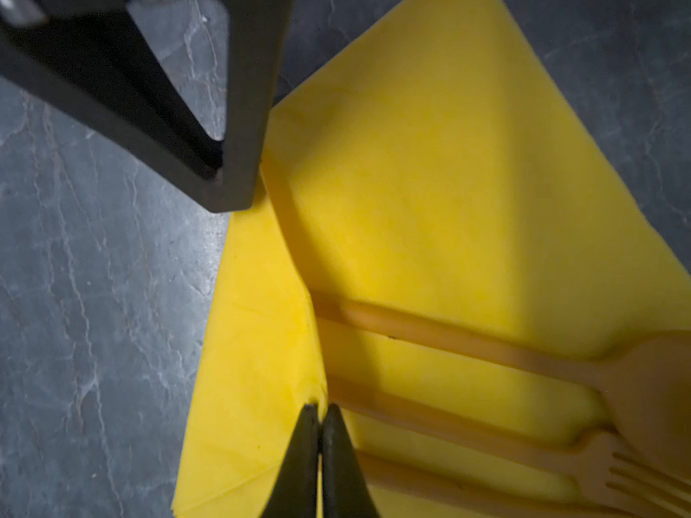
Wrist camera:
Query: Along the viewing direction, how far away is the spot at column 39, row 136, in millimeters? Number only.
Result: 122
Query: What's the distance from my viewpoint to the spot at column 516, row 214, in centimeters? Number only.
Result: 11.5
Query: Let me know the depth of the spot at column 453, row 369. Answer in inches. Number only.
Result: 4.6
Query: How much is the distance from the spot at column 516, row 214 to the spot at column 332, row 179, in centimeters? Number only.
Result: 6.6
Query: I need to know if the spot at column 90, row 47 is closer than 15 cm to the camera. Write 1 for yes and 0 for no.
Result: 1
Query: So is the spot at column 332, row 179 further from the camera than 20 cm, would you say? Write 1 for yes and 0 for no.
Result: 0
